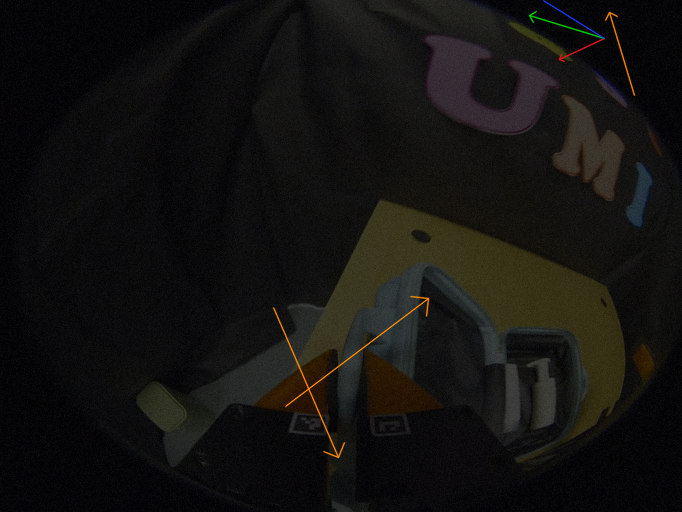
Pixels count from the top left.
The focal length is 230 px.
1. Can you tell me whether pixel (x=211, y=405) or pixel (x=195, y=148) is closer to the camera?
pixel (x=195, y=148)
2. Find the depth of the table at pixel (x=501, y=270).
0.475 meters
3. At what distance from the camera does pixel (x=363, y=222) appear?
0.715 meters
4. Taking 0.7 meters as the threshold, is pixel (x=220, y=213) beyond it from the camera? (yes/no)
no
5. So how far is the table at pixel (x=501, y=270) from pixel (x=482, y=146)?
0.356 meters
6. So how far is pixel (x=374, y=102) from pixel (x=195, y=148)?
0.417 meters
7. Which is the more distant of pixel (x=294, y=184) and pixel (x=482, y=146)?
pixel (x=294, y=184)
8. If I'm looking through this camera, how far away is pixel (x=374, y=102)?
0.417 meters
